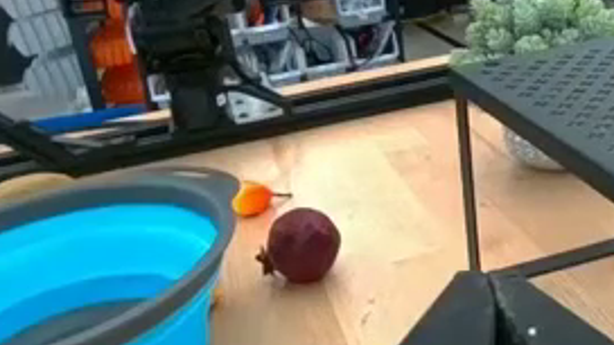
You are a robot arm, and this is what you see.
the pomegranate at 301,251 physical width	3.9 centimeters
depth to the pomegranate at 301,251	39.8 centimeters
